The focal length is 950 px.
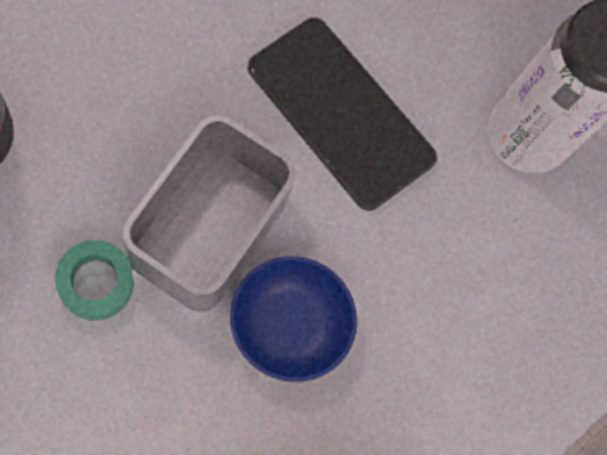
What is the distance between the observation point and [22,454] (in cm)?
61.9

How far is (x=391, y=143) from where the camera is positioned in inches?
27.67

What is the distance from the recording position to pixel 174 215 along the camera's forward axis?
0.673 m

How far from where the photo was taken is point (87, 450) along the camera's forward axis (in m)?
0.625

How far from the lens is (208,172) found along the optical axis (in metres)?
0.685

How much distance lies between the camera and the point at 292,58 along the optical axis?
71.2 centimetres

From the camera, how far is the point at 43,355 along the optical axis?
0.638 meters
